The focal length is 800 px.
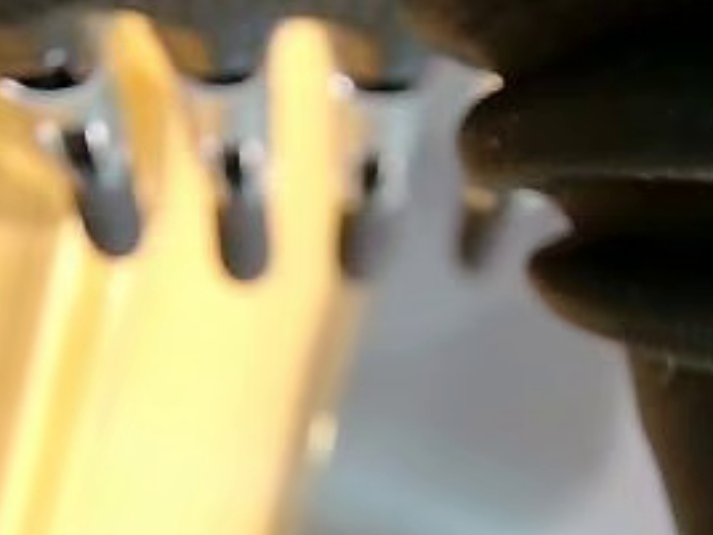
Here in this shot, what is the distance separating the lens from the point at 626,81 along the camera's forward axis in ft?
0.18

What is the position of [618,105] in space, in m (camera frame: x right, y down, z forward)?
(0.016, -0.010, 0.055)

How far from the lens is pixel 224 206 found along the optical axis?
139 mm

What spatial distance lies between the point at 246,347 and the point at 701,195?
21.6cm

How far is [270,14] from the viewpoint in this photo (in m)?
0.10

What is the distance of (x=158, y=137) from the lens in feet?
0.54

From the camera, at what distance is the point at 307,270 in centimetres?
32.7

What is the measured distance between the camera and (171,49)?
10.8 cm

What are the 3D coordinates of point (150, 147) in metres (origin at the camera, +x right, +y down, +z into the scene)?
(-0.041, -0.023, 0.164)

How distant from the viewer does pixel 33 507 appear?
15.8 cm

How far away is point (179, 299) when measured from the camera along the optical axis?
0.20 m

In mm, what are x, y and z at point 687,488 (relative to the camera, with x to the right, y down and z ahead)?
(26, 17, 64)

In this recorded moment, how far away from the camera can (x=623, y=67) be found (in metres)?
0.06

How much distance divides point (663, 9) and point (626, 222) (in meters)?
0.01

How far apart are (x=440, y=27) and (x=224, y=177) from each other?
6.9 centimetres
